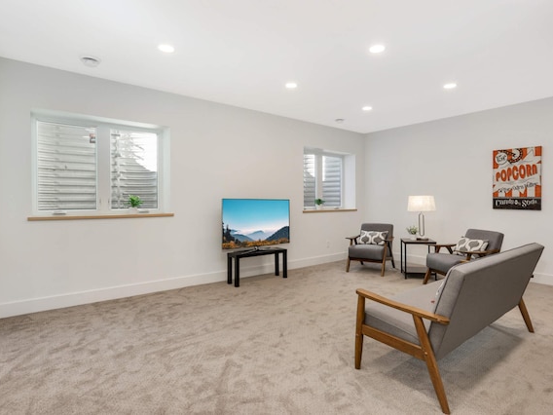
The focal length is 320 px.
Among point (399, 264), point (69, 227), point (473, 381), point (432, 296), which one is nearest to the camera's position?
point (473, 381)

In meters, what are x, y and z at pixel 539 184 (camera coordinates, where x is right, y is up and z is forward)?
(3.77, 0.33, 4.48)

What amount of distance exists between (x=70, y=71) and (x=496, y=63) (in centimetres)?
457

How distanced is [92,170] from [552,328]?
5.18m

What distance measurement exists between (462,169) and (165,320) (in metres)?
5.04

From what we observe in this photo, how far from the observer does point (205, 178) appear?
462cm

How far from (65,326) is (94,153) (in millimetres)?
2021

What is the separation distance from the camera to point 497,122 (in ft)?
16.0

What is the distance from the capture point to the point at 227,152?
4.81 metres

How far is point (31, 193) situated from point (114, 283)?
52.2 inches

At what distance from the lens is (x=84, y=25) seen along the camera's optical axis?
106 inches

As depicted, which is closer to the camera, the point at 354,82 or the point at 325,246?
the point at 354,82

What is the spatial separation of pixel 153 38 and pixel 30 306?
2984 mm

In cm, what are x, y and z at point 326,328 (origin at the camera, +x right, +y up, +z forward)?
(47, -113, 299)

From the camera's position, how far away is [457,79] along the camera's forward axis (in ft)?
12.2

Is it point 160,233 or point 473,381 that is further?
point 160,233

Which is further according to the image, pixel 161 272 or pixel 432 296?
pixel 161 272

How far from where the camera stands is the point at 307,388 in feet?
6.74

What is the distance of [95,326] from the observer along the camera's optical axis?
3087mm

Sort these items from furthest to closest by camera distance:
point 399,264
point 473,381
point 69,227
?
1. point 399,264
2. point 69,227
3. point 473,381

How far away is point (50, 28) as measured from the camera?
277 centimetres

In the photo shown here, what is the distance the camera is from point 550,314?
3.29 metres

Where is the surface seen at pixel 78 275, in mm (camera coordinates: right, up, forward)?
(-2237, -766, 3719)
